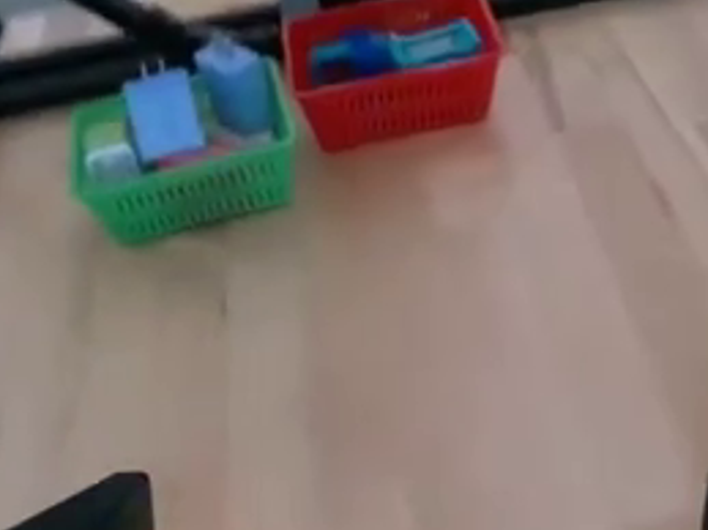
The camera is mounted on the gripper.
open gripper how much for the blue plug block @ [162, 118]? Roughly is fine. I'd estimate 46 mm.
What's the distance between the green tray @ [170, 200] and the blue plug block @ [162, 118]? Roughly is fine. About 55 mm, straight-line.
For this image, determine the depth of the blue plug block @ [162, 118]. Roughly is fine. 597 mm, roughly.
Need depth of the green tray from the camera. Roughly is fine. Roughly 598 mm from the viewpoint.
